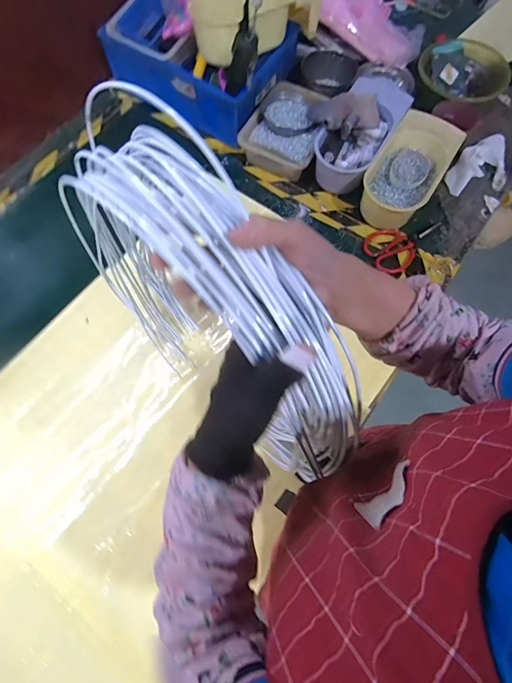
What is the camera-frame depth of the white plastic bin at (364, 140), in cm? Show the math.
Opposite edges: (390, 82), (321, 188)
Real size parallel to the image plane: about 30.1 cm
Size in pixels = sqrt((390 - 321)^2 + (188 - 82)^2) = 126 px
Focal length: about 360 px
Depth = focal length * real size / size in pixels = 360 * 30.1 / 126 = 86.0 cm
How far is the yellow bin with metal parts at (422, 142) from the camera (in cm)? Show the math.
Opposite edges: (443, 119), (371, 226)
Real size parallel to the image plane: about 29.1 cm
Size in pixels = sqrt((443 - 371)^2 + (226 - 119)^2) = 129 px
Depth = focal length * real size / size in pixels = 360 * 29.1 / 129 = 81.2 cm
